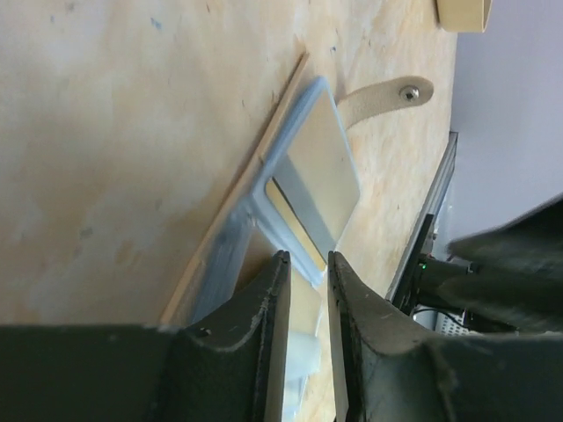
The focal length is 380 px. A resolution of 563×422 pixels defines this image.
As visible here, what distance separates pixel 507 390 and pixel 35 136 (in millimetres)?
90

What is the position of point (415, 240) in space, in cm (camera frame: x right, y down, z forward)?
(17.2, 3.8, 47.5)

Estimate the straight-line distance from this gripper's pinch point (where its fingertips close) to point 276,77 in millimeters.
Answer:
73

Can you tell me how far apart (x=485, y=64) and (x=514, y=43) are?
0.157ft

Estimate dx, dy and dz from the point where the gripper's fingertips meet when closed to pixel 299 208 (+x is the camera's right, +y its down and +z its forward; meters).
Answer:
(-0.002, -0.020, 0.019)

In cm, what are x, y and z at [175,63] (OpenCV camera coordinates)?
(-2.9, -4.1, 10.7)

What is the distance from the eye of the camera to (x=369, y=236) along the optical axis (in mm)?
300

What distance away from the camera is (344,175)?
201 millimetres

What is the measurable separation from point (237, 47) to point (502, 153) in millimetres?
653

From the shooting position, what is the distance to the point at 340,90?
205mm

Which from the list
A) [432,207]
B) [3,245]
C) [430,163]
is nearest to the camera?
[3,245]

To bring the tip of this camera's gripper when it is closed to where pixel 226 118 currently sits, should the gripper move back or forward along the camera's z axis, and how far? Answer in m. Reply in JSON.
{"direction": "back", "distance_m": 0.019}

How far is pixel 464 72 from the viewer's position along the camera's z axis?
0.587 metres

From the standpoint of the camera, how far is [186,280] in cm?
12.5

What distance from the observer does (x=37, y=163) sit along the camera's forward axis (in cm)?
8.2

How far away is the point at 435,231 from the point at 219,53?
0.515 meters

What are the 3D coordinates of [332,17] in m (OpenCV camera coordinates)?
(0.024, -0.093, 0.180)

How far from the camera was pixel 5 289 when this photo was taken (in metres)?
0.081

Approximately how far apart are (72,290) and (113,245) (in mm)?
14

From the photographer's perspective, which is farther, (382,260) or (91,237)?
(382,260)

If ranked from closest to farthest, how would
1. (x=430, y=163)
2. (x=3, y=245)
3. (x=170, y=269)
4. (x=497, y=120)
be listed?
(x=3, y=245) < (x=170, y=269) < (x=430, y=163) < (x=497, y=120)

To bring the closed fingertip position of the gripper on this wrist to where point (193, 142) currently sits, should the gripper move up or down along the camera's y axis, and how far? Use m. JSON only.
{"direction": "up", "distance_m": 0.040}

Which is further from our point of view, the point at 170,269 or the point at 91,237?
the point at 170,269

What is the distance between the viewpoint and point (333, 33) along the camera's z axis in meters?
0.186

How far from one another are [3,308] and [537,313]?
0.160m

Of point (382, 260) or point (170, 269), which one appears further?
point (382, 260)

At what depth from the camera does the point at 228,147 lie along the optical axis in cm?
13.3
